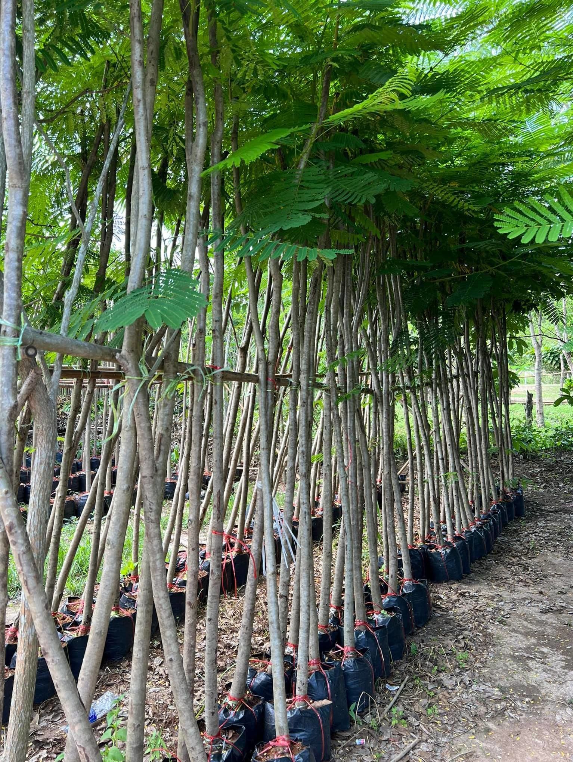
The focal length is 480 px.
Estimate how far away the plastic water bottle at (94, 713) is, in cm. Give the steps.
Edge pixels: (66, 732), (113, 693)
True span ≈ 27.0 cm
Apparent span = √((113 − 66)² + (732 − 693)²) = 61 px
Depth = focal length × true span ÷ apparent span = 480 × 27.0 ÷ 61 = 212.5 cm
